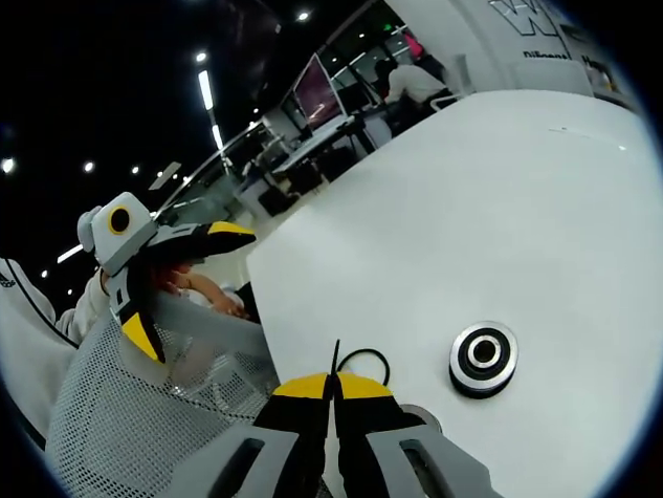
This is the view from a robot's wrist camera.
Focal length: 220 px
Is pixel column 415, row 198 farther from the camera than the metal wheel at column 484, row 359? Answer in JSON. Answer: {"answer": true}
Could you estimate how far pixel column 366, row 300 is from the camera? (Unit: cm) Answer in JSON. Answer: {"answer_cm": 19.7}
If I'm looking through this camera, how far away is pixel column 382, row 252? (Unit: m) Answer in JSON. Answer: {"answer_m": 0.236}
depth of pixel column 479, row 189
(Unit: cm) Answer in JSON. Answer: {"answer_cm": 21.8}
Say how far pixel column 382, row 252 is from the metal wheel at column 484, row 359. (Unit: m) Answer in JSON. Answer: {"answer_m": 0.161}
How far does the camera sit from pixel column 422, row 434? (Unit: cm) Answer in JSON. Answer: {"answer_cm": 4.4}
